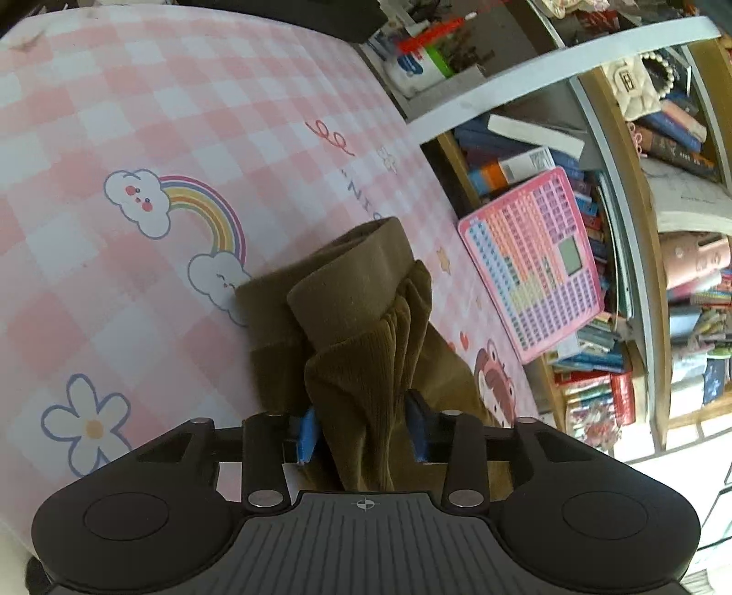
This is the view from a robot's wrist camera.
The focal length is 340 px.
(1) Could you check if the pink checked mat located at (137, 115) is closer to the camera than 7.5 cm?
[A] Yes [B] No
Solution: [B]
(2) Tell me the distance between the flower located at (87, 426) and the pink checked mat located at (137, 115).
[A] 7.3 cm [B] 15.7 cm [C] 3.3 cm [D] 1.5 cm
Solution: [B]
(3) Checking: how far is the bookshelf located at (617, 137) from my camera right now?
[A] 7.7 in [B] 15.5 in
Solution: [B]
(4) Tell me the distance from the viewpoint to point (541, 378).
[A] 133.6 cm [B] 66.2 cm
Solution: [B]
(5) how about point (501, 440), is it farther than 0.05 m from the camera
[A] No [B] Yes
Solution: [B]
